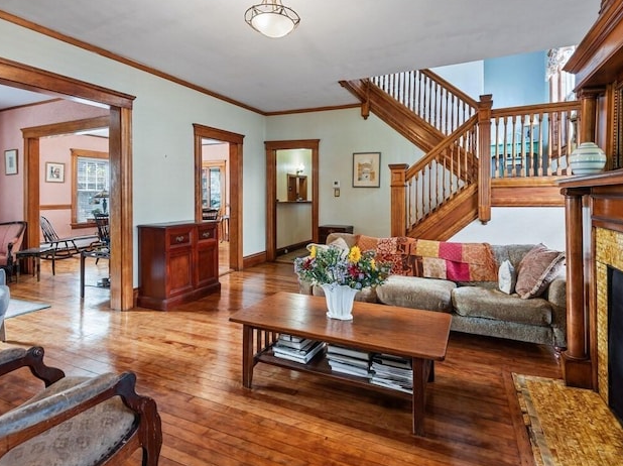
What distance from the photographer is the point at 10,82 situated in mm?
3199

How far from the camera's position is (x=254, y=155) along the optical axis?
669cm

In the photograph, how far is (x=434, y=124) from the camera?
581 cm

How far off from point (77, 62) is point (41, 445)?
372 cm

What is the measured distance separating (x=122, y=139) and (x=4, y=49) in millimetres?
1179

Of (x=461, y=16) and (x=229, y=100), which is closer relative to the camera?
(x=461, y=16)

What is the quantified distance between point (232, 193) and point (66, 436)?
526cm

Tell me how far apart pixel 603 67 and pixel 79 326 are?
14.9 feet

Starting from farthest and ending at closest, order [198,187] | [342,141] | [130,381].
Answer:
[342,141]
[198,187]
[130,381]

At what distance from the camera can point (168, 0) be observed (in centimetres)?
291

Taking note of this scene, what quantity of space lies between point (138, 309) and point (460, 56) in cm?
462

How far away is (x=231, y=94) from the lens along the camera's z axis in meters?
5.61

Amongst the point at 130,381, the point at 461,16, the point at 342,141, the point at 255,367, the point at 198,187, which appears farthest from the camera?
the point at 342,141

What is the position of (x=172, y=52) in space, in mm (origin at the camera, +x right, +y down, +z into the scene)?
(-1479, -1922, 3949)

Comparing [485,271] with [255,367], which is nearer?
[255,367]

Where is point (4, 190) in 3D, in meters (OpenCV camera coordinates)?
(-5.10, -0.71, 6.17)

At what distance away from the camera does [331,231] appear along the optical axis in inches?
246

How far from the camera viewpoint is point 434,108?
5.76 meters

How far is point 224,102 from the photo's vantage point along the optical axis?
227 inches

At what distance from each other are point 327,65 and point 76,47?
8.57 ft

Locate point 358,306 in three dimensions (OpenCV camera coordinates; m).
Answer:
(0.33, 0.52, 2.59)

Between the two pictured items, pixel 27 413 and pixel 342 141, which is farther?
pixel 342 141

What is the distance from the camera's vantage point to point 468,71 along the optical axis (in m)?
6.80
